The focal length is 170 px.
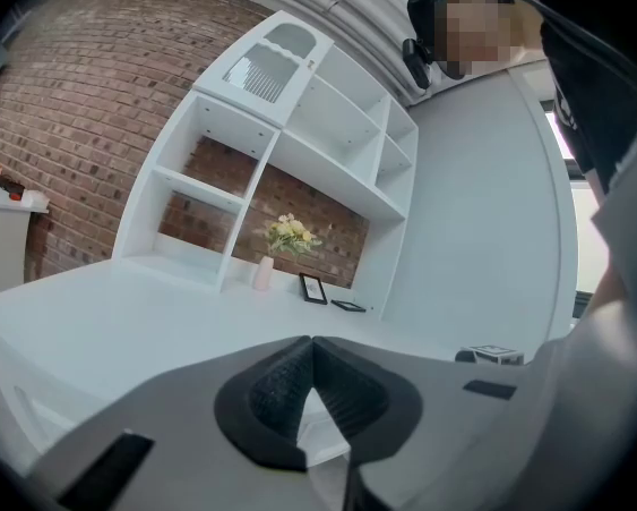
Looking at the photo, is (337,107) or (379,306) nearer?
(337,107)

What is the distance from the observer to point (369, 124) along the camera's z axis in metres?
0.627

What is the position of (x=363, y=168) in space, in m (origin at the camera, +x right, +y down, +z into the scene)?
(0.200, -0.377, 0.682)

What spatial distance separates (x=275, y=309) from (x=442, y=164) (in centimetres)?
135.2

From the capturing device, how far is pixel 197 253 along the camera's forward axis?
0.534m

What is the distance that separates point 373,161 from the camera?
2.106 ft

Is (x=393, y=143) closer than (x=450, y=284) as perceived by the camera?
Yes

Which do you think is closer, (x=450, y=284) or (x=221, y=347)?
(x=221, y=347)

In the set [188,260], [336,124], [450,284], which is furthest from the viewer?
[450,284]

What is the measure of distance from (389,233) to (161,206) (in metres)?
0.971

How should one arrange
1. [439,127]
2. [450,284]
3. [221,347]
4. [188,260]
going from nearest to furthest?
[221,347], [188,260], [450,284], [439,127]

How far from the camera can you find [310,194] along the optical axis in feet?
2.755

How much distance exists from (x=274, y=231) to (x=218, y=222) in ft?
0.801

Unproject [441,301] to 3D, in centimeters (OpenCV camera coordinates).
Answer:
(66.2, 25.1, 80.2)

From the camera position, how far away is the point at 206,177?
0.573 m

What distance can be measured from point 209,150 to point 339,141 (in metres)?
0.631

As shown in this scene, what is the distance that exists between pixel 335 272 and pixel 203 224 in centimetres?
72.0

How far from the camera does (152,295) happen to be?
0.764 feet

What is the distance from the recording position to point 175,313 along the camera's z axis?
22.7 centimetres

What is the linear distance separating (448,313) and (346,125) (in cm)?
105.4

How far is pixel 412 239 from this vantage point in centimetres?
104.9

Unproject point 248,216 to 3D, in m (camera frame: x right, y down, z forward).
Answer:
(-0.303, -0.166, 0.691)

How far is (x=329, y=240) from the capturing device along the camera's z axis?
3.079 ft
